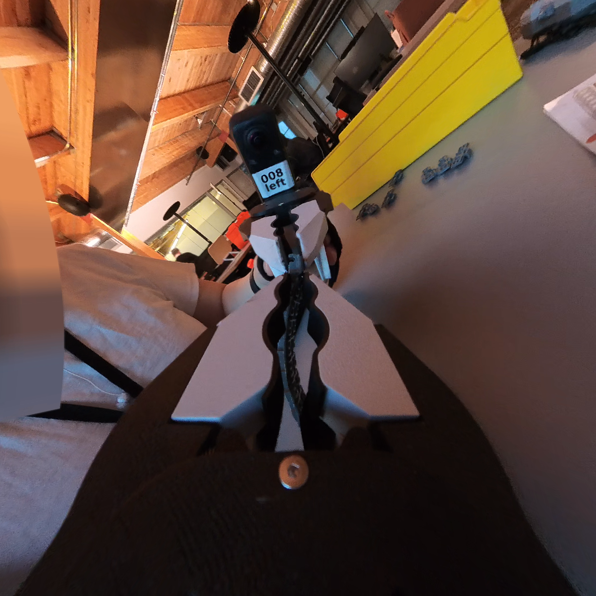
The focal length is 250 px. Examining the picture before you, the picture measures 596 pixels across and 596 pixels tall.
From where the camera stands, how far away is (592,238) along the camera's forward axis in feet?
0.40

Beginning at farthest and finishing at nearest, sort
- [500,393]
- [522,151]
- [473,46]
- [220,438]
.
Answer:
[473,46], [522,151], [500,393], [220,438]

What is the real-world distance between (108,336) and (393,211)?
393mm

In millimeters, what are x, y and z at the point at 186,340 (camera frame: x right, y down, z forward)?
(-160, 61, 361)

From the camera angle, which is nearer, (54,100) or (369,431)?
(369,431)

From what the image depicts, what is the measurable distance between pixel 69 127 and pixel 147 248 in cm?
200.8

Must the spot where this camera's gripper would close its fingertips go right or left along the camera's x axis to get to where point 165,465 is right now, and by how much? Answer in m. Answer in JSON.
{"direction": "left", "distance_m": 0.027}

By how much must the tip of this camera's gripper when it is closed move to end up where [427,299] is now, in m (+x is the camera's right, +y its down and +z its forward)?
(0.095, 0.014, 0.027)

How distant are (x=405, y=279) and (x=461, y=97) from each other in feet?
0.93

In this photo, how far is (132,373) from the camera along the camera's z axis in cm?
30.7

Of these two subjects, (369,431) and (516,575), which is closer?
(516,575)

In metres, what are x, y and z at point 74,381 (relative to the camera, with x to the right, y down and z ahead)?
(-0.241, 0.090, 0.270)

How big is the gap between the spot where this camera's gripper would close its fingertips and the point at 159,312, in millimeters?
280

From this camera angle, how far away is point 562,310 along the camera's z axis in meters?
0.11

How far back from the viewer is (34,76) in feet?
8.66

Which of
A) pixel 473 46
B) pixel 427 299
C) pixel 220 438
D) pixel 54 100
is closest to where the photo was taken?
pixel 220 438

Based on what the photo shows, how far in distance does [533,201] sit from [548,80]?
19.4cm

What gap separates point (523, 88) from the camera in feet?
0.89

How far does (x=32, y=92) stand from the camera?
2736 mm

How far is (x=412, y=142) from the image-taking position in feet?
1.21

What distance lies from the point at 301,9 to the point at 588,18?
252.18 inches

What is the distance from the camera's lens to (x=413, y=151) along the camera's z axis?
1.234 ft

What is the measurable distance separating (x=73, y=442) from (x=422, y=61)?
0.58 m

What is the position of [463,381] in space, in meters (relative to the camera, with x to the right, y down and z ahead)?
(0.083, 0.042, 0.125)

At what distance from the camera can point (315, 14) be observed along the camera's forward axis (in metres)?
4.68

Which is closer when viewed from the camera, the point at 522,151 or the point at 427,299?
the point at 427,299

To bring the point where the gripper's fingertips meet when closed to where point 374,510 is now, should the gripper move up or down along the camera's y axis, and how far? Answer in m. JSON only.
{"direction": "down", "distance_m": 0.051}
